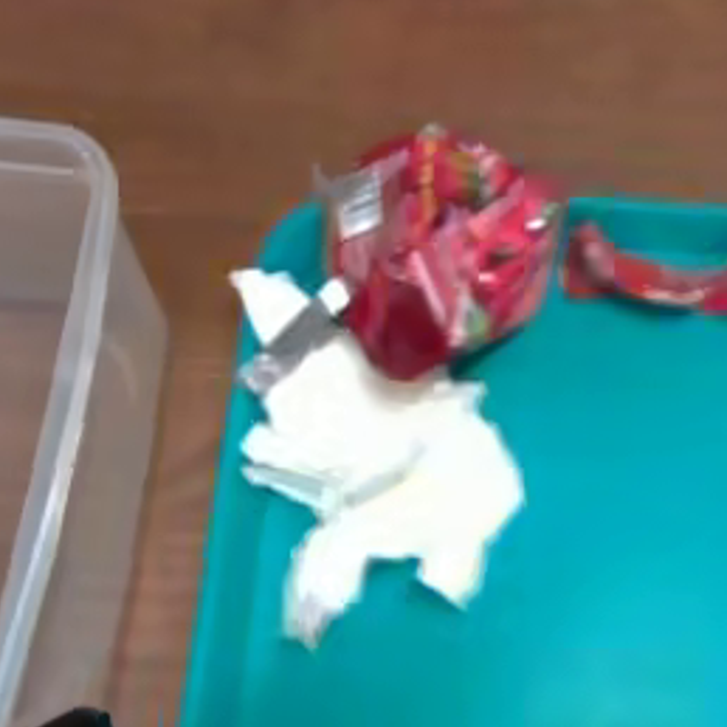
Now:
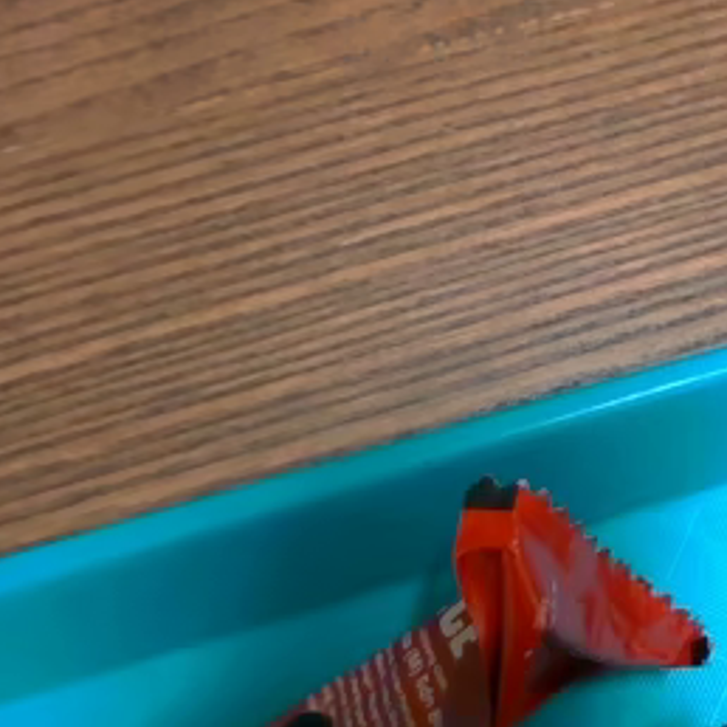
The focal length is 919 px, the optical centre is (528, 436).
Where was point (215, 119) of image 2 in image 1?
[671, 102]
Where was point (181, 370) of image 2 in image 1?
[639, 178]
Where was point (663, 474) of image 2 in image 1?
out of view
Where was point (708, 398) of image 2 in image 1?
out of view
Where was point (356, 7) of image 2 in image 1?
out of view
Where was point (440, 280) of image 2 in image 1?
out of view
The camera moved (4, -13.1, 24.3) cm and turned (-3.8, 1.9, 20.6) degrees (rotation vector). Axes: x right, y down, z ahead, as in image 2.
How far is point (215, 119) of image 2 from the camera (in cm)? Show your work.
Match in image 1: (671, 102)
Lens distortion: small
Without the rotation = (671, 102) rotated by (3.8, -1.9, -20.6) degrees = (503, 9)
Disparity in x = 503 - 215 = 288 px
Pixels from centre = 503 - 528 = -25 px
Depth = (focal length × move right - pixels from centre × move ahead) / disparity = (919 × 4 - (-25) × 24.3) / 288 = (3676 - (-607.5)) / 288 = 4283.5 / 288 = 14.9 cm
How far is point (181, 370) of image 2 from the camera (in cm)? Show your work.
Match in image 1: (639, 178)
Lens distortion: small
Without the rotation = (639, 178) rotated by (3.8, -1.9, -20.6) degrees = (500, 95)
Disparity in x = 500 - 181 = 319 px
Pixels from centre = 500 - 528 = -28 px
Depth = (focal length × move right - pixels from centre × move ahead) / disparity = (919 × 4 - (-28) × 24.3) / 319 = (3676 - (-680.4)) / 319 = 4356.4 / 319 = 13.7 cm
